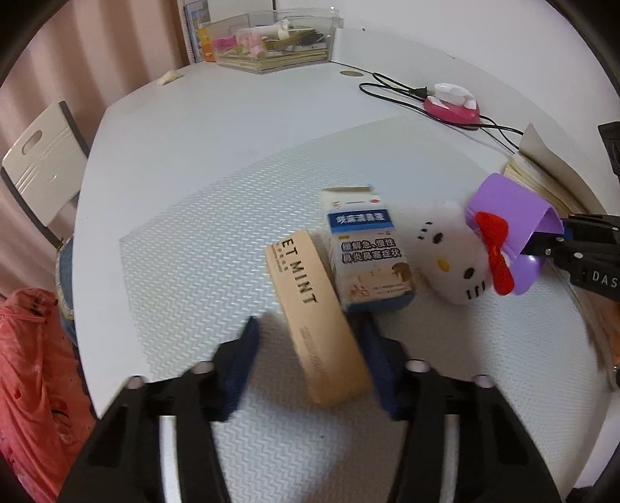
If I'm looking through this camera, how far away is the surface at (303,165)? (Unit: millimeters) Number only.

195

Between the surface at (331,110) and the surface at (393,444), what's closest to the camera?

surface at (393,444)

Give the depth of the surface at (250,445) relative to the camera. (Unit: millimeters) Number only.

96

For this image, determine the depth of the surface at (195,178). (Unit: millimeters) Number only.

193

How far apart, point to point, are the surface at (296,144) and the surface at (393,444)? (Unit: millimeters) Number only.

253

Depth estimate for the surface at (296,144), please. (Unit: millimeters) Number only.

213

Depth to the surface at (330,302), please. (Unit: millimeters) Number only.

117

I want to know how far the surface at (303,165) is from the surface at (330,302). (Unit: millimeters) Number only.

133

